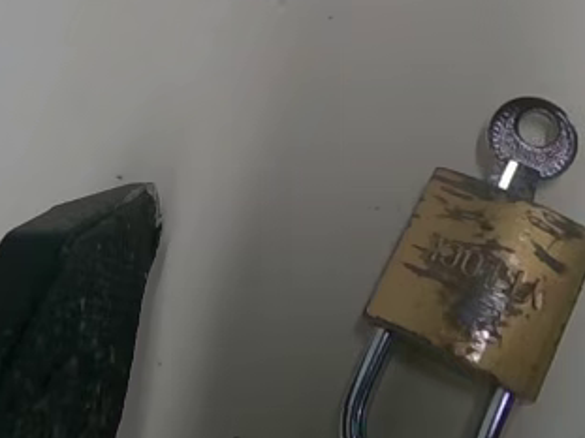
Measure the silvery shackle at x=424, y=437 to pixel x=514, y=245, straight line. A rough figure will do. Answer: 28 millimetres
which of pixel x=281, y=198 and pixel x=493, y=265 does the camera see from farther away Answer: Pixel x=281, y=198
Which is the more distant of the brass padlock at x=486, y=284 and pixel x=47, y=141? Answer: Pixel x=47, y=141
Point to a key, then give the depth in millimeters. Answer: x=529, y=141, 100 millimetres
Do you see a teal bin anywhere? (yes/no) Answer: No
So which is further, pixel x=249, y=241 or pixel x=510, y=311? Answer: Pixel x=249, y=241
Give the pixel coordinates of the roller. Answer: No roller in this image
